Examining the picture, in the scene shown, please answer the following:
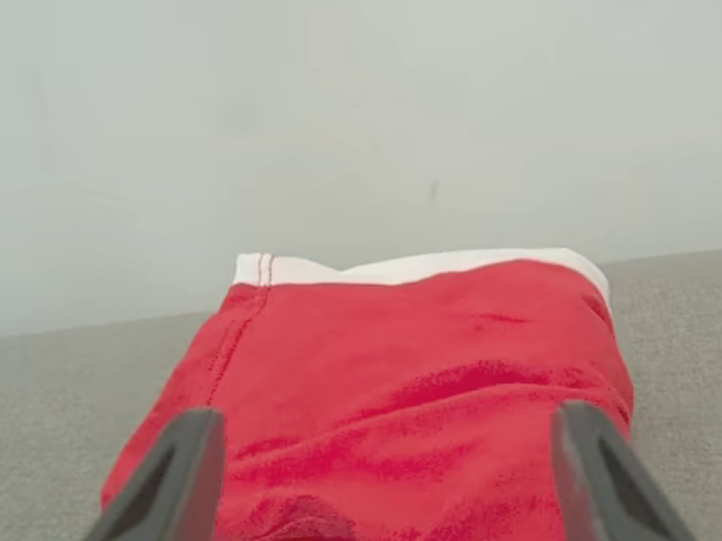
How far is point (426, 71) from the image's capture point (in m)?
0.576

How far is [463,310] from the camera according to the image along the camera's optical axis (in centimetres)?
29.6

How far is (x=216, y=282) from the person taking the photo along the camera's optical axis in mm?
679

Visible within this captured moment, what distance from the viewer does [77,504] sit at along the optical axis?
1.080 ft

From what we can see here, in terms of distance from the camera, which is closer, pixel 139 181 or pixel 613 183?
pixel 613 183

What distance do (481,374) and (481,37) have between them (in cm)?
35.0

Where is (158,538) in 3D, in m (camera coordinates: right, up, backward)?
(-0.022, -0.029, -0.086)

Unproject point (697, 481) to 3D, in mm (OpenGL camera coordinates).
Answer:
(113, -69, -260)

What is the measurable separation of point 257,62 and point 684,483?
43.7cm

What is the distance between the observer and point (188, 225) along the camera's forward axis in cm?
66.3

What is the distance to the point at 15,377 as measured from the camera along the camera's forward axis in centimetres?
46.5

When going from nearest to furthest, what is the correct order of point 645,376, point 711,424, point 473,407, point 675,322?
1. point 473,407
2. point 711,424
3. point 645,376
4. point 675,322

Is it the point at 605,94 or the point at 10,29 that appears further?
the point at 10,29

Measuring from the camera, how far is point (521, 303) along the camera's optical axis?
28.9cm

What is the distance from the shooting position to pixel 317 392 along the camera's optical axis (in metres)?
0.279

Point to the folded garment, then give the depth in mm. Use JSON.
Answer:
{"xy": [397, 463], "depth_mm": 233}

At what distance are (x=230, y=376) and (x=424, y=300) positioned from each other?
0.077 meters

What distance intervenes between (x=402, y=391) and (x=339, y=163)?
0.372 m
